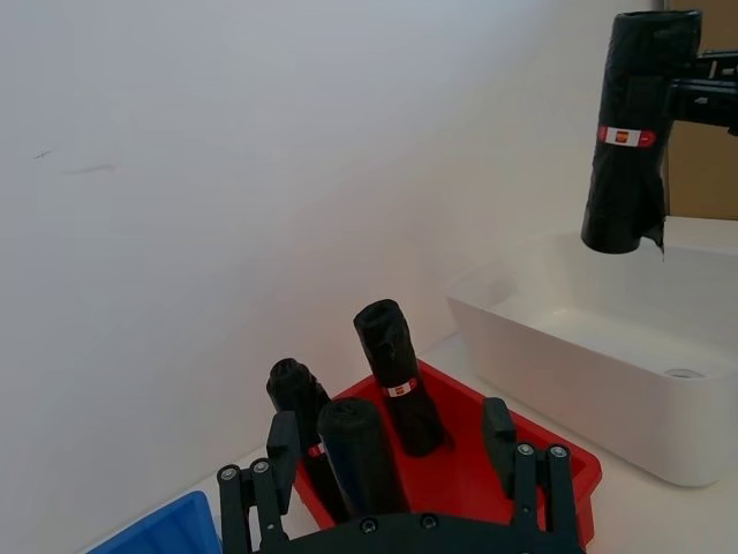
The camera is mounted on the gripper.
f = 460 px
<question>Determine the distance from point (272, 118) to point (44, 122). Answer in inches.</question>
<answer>8.0 inches</answer>
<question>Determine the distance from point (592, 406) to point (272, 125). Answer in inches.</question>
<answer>16.1 inches</answer>
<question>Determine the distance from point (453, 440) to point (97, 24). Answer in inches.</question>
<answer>19.9 inches</answer>
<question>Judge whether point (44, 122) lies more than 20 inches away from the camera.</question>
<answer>no</answer>
